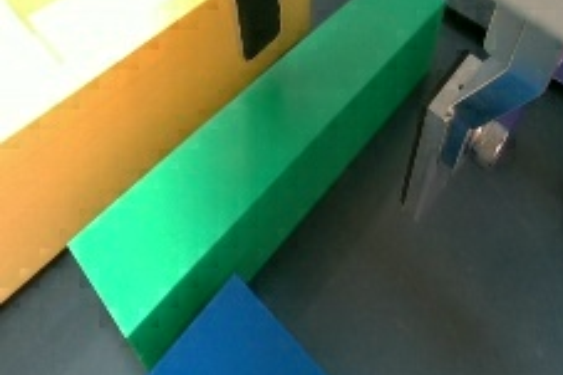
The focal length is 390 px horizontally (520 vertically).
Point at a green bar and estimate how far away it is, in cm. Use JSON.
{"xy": [224, 199], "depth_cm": 14.1}
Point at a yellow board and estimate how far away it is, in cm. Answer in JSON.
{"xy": [120, 31], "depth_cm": 15.8}
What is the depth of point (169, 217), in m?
0.137
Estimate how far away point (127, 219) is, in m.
0.135
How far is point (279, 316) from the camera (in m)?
0.160
